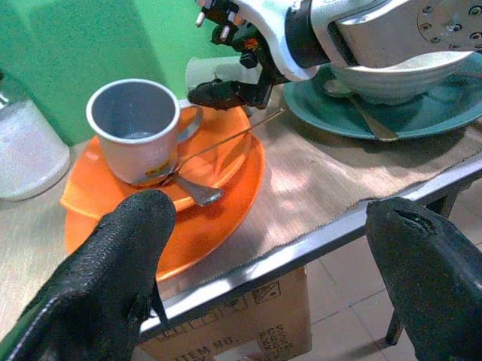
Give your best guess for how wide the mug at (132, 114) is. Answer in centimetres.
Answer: roughly 9.2 centimetres
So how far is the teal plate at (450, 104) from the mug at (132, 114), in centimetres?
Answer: roughly 33.7 centimetres
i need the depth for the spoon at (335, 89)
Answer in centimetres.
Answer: roughly 38.4 centimetres
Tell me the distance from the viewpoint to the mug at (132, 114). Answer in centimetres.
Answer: roughly 32.1 centimetres
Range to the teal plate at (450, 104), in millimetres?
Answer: roughly 326 millimetres
